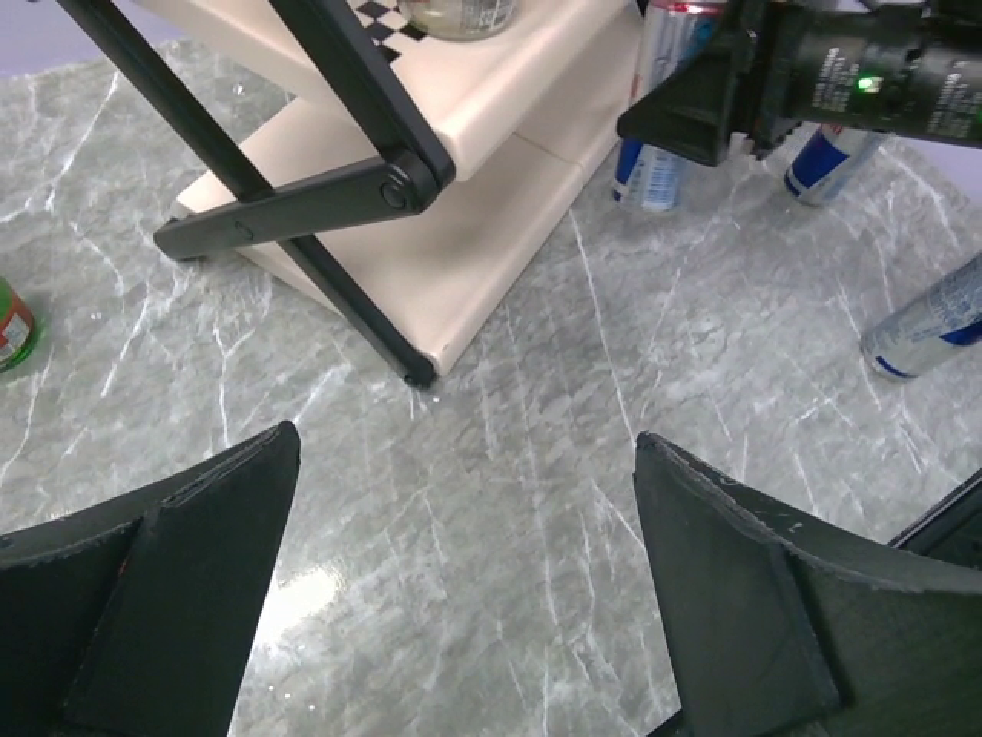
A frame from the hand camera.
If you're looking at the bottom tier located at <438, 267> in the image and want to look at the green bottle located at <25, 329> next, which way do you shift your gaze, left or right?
Left.
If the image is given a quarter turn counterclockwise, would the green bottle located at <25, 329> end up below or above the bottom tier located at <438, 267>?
Below.
